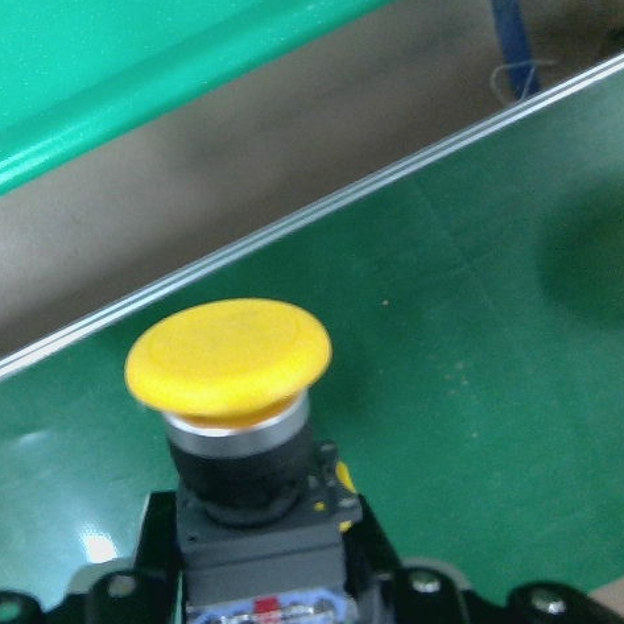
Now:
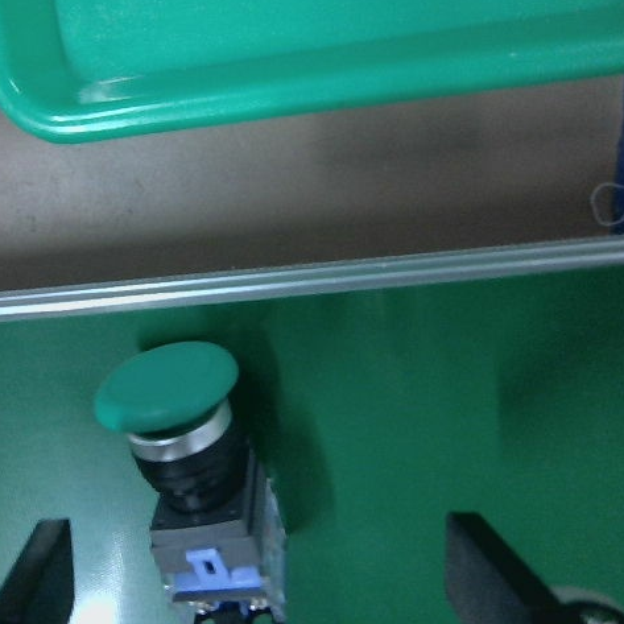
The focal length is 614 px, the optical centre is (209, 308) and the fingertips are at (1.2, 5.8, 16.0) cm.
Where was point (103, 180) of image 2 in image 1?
[38, 228]
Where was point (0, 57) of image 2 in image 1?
out of view
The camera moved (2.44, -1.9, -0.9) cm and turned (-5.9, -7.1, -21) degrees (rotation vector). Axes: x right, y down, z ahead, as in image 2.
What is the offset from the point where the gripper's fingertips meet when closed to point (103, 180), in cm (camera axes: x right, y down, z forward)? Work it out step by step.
Match in image 1: (38, 228)
Lens distortion: small
Without the rotation = (38, 228) rotated by (5.9, 7.1, 21) degrees = (164, 124)
Shift in x = 164 - 103 = 61 px
Pixels from centre = 164 - 209 = -45 px
Depth = (focal length * move right - pixels from centre * move ahead) / shift = (614 * 2.44 - (-45) * (-0.9)) / 61 = (1498.16 - 40.5) / 61 = 1457.66 / 61 = 23.9 cm
Right of the camera = (x - centre x) * depth / focal length = (103 - 209) * 23.9 / 614 = -4.1 cm
Down from the camera = (y - centre y) * depth / focal length = (180 - 308) * 23.9 / 614 = -5.0 cm
From the fingertips = (right, down, depth) - fingertips = (-4.1, -5.0, 23.9) - (1.2, 5.8, 16.0) = (-5.3, -10.8, 7.9) cm
Between the fingers? no
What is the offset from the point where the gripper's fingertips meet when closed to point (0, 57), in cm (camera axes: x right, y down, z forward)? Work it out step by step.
Match in image 1: out of view, so can't triangulate
Depth by eye ≈ 20.5 cm
Right of the camera = (x - centre x) * depth / focal length = (0 - 209) * 20.5 / 614 = -7.0 cm
Down from the camera = (y - centre y) * depth / focal length = (57 - 308) * 20.5 / 614 = -8.4 cm
From the fingertips = (right, down, depth) - fingertips = (-7.0, -8.4, 20.5) - (1.2, 5.8, 16.0) = (-8.2, -14.2, 4.5) cm
Between the fingers? no
